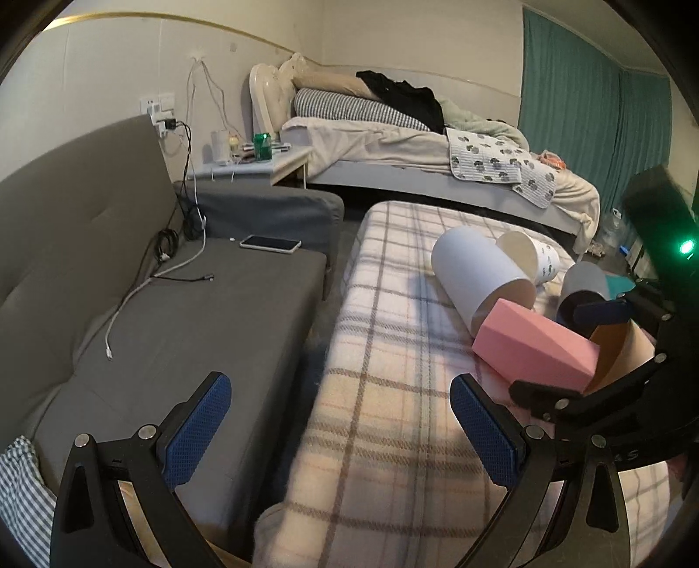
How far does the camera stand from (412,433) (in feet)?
0.508

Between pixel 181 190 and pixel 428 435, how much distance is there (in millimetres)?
881

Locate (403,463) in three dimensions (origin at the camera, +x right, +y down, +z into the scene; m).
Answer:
(0.039, 0.100, 0.139)

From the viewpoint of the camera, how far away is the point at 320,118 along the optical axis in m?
1.268

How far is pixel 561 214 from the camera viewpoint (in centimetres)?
111.3

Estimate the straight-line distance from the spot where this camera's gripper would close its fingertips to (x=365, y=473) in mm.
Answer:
70

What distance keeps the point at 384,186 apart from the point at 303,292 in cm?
96.7

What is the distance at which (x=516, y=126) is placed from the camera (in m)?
1.940

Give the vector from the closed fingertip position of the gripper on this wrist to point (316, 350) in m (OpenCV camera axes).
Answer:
(-0.056, 0.089, 0.519)

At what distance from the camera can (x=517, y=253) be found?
0.857ft

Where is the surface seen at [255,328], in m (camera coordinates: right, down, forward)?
(-0.159, 0.054, 0.492)

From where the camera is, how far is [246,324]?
0.499 m

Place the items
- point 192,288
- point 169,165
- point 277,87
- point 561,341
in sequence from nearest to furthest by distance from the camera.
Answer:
point 561,341 → point 192,288 → point 169,165 → point 277,87

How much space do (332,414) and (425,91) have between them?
1807mm

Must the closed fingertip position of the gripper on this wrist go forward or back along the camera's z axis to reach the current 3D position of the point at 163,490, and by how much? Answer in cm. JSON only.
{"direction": "back", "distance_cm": 8.9}

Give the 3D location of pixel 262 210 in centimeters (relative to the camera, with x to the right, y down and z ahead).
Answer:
(-21.3, -24.9, 70.3)

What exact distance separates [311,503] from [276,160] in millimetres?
1032

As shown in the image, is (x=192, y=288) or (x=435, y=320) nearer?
(x=435, y=320)

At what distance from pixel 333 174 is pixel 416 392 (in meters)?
1.355

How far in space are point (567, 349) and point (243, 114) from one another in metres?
1.560

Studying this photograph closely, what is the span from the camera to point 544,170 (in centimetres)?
103.2

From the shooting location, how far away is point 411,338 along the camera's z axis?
22.0 cm

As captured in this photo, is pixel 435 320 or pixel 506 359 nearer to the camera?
pixel 506 359

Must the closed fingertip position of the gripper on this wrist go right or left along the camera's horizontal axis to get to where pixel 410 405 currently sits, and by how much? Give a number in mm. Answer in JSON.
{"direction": "right", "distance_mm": 50}

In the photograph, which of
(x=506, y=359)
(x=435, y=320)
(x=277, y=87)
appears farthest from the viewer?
(x=277, y=87)

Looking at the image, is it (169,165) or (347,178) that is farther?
(347,178)

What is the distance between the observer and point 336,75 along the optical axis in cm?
129.8
